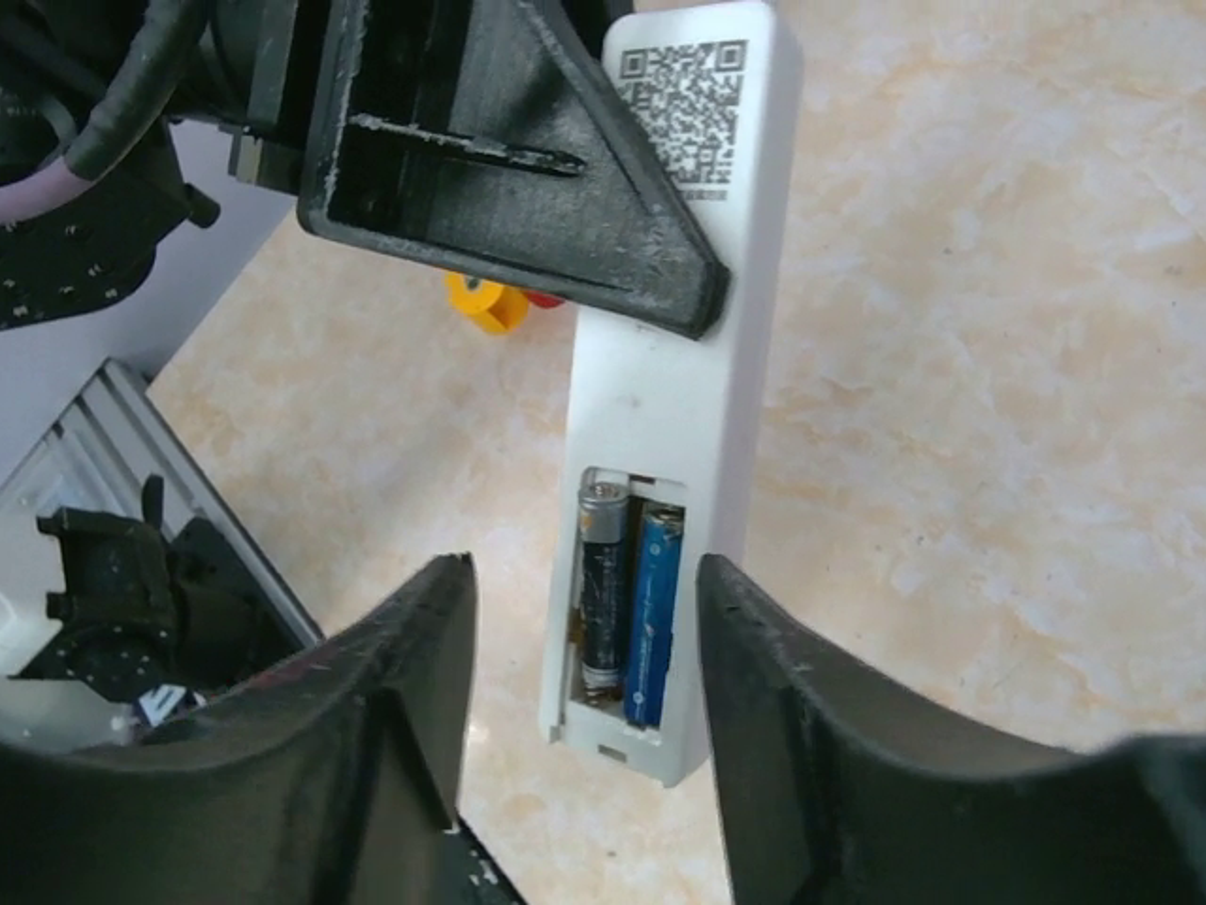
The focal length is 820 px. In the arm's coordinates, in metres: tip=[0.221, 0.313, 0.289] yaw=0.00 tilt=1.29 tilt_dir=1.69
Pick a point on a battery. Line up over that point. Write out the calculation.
Battery: at (660, 519)
Going straight down, the gripper lands at: (614, 589)
Offset right in the picture ~ 0.012 m
Offset up in the picture ~ 0.012 m
Picture right, in the arm's axes = (cos(yaw), sin(yaw)) = (cos(0.00), sin(0.00)) = (1.000, 0.000)
Picture up, in the arm's axes = (-sin(yaw), cos(yaw)) = (0.000, 1.000)
Move = offset right * picture right + offset up * picture up = 0.012 * (1.000, 0.000) + 0.012 * (0.000, 1.000) = (0.012, 0.012) m
New position = tip + move = (0.221, 0.313) + (0.012, 0.012) = (0.233, 0.325) m
Length of the move = sqrt(0.012**2 + 0.012**2) = 0.017 m
Lined up already (within 0.02 m)? 0.017 < 0.02, so yes
